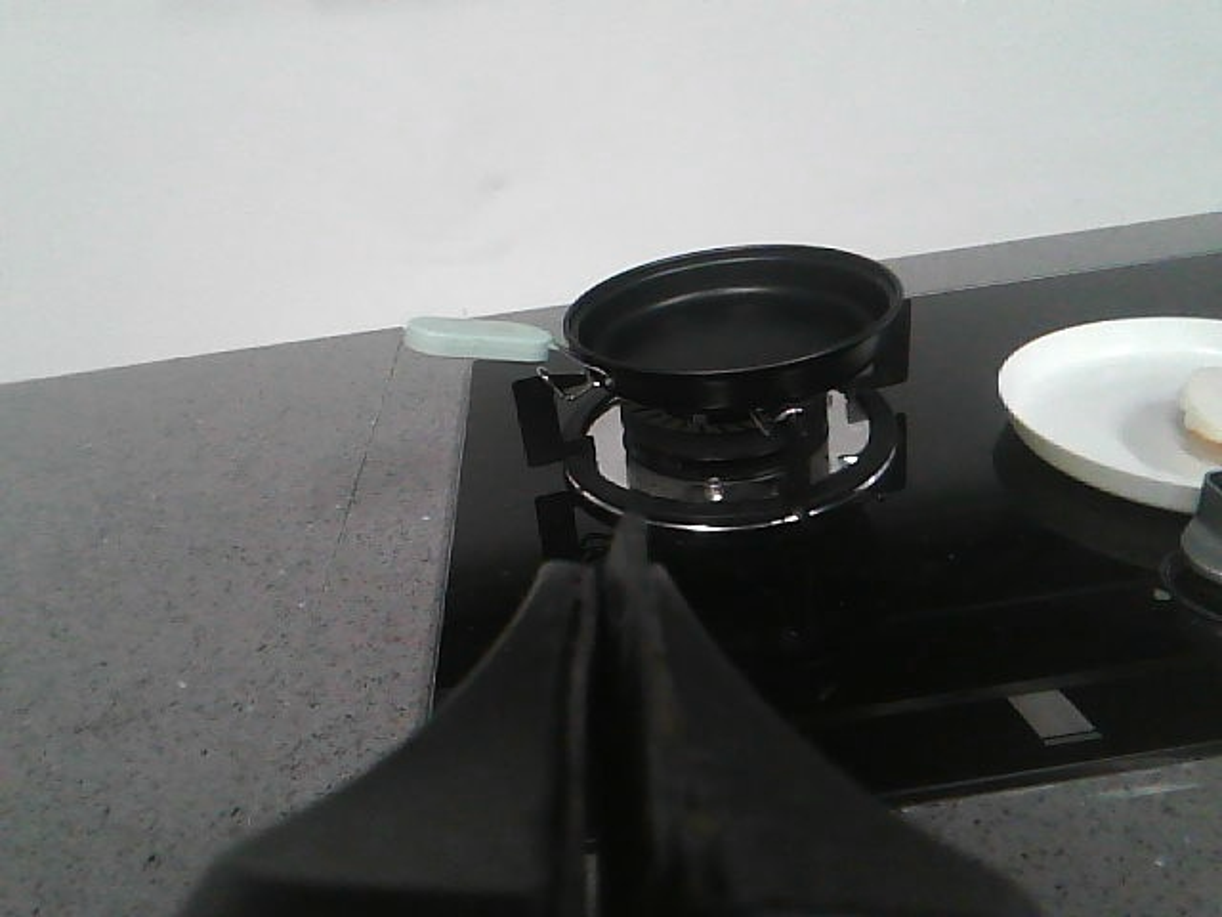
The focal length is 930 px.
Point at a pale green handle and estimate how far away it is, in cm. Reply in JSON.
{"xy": [478, 339], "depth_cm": 40.4}
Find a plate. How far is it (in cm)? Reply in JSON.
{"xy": [1089, 390], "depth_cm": 50.6}
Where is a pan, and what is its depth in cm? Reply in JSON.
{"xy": [753, 325], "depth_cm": 51.7}
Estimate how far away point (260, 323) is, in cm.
74.6
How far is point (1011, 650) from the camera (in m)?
0.352
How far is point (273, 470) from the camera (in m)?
0.562
